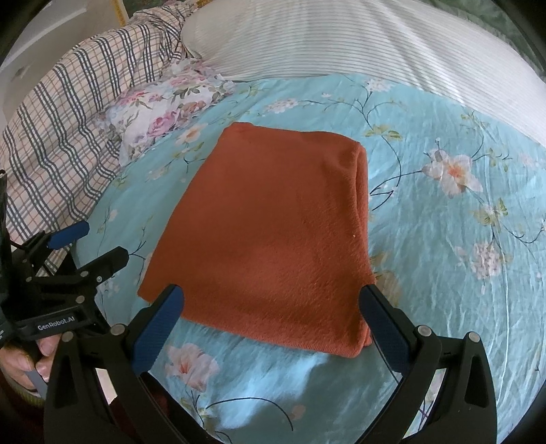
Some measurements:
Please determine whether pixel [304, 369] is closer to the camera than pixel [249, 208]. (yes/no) yes
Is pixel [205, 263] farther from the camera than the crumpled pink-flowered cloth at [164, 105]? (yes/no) no
